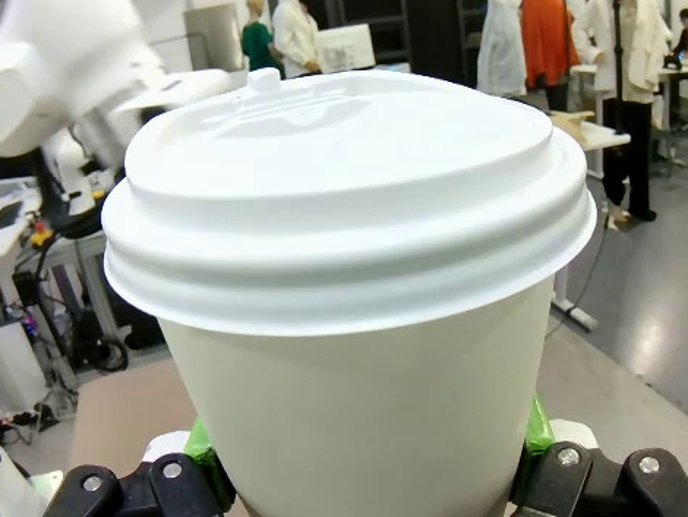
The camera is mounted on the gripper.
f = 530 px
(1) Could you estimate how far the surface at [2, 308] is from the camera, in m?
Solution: approx. 2.095 m
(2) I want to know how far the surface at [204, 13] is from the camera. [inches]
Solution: approx. 220.0 in
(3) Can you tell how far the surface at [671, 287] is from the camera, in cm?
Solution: approx. 240.0 cm
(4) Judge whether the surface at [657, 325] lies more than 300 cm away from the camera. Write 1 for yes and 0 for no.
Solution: 0
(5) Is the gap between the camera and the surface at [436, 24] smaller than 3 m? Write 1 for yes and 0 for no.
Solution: 0
